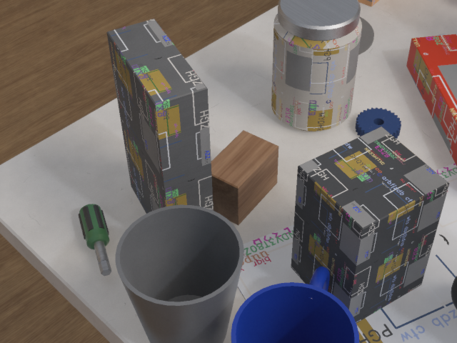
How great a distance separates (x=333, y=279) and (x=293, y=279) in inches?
2.29

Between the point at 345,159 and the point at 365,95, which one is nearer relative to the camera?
the point at 345,159

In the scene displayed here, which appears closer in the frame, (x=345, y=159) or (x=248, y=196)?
(x=345, y=159)

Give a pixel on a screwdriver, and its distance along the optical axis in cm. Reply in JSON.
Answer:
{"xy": [96, 234], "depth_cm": 60.6}

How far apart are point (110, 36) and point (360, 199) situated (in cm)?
22.1

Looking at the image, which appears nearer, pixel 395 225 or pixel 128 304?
pixel 395 225

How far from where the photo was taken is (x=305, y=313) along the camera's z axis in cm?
51.5

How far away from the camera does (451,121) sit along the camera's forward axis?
0.682 m

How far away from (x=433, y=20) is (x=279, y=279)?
419mm

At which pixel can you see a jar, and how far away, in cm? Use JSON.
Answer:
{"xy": [315, 62], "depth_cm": 65.6}

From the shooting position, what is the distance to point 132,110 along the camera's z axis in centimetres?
56.2

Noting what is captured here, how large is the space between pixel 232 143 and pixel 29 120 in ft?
5.246

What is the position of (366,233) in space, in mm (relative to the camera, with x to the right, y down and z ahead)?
(91, 40, 483)

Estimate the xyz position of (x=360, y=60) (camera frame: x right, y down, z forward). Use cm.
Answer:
(14.4, -12.1, 80.3)

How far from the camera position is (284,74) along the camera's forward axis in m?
0.683

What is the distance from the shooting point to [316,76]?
0.667 meters

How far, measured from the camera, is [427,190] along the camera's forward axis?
500 millimetres

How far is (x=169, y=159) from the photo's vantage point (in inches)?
20.94

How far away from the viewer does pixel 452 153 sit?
27.10 inches
